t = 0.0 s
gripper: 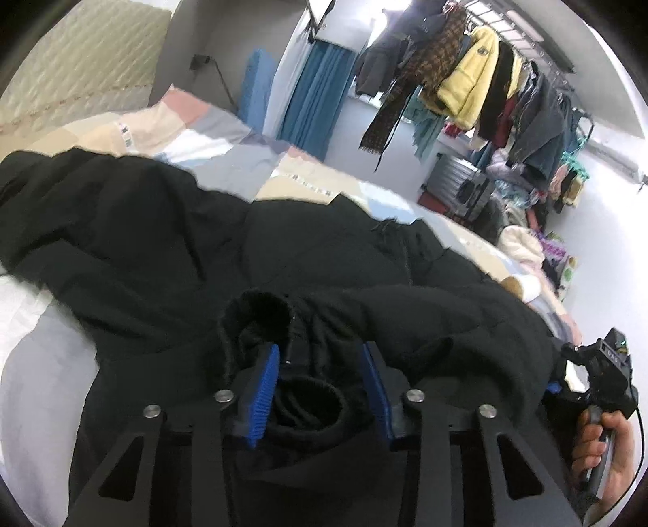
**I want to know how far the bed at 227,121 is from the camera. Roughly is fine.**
63 cm

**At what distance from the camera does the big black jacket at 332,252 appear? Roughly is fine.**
30 cm

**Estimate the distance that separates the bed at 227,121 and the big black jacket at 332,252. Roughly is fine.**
65 cm

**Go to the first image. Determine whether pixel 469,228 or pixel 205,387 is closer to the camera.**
pixel 205,387

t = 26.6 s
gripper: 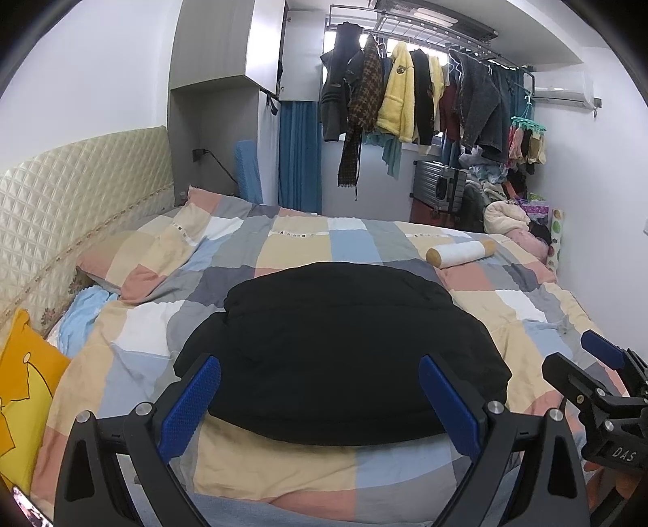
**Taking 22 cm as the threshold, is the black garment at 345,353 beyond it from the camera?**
yes

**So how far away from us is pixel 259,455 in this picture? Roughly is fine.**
29 cm

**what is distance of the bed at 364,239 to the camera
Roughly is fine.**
95 cm

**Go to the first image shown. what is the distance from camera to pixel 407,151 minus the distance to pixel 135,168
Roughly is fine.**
175 cm

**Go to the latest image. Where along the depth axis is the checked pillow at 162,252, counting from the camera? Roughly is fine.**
70 cm

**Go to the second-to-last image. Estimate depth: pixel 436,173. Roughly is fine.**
193 cm

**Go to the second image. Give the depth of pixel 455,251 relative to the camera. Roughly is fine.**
79 cm

